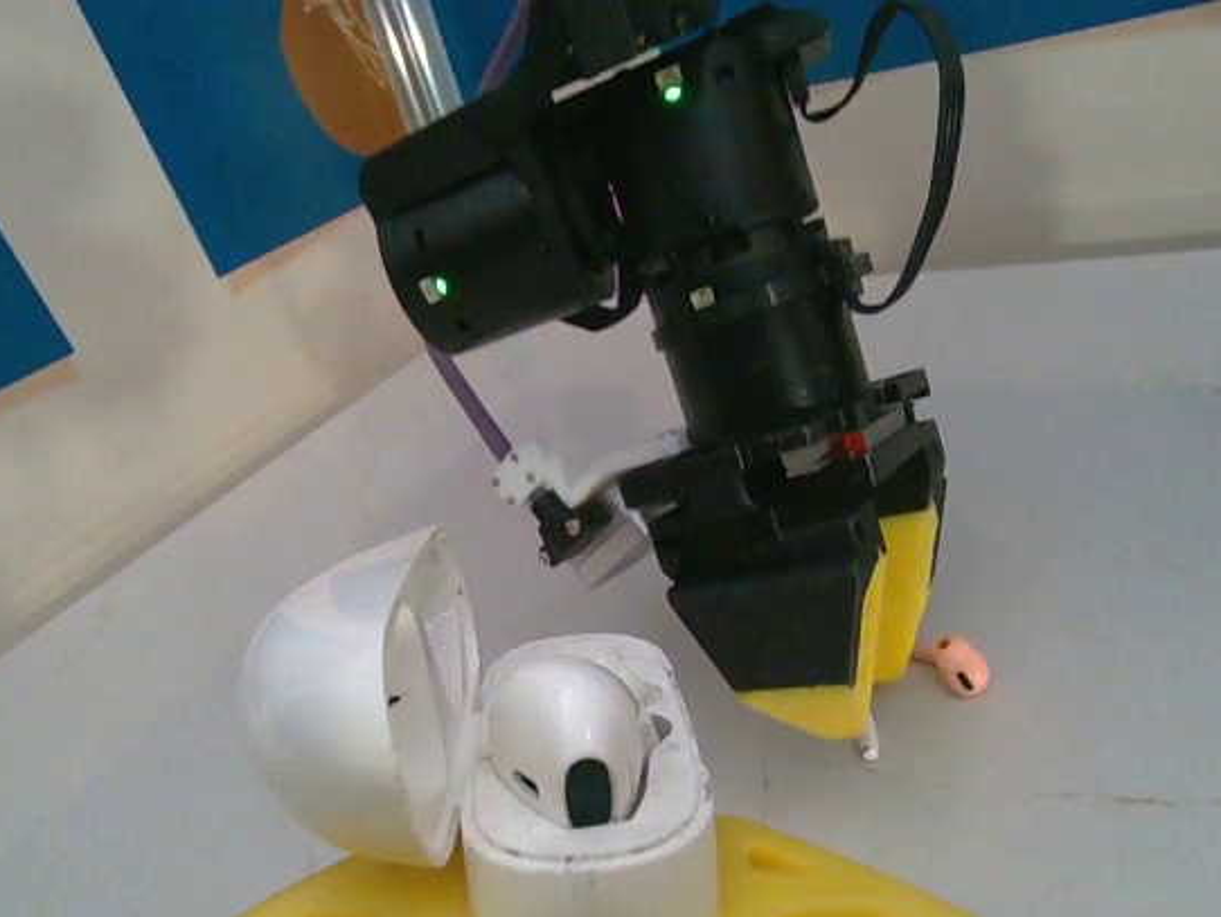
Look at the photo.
**Question:** If the camera stays put, does the pink earbud at (963, 670) need to go right or left to end up horizontally centred?
(A) right (B) left
**Answer:** (B) left

**Question:** Is the gripper opening of 1 in wide enough to fit around the white earbud at (568, 722)?
(A) Yes (B) No
**Answer:** (A) Yes

**Question:** Going by the photo, to move the pink earbud at (963, 670) to where the white earbud at (568, 722) is, would you go right or left?
(A) right (B) left
**Answer:** (B) left

**Question:** To get the white earbud at (568, 722) over to the pink earbud at (963, 670), would it have to move closer to the camera or farther from the camera?
(A) farther (B) closer
**Answer:** (A) farther

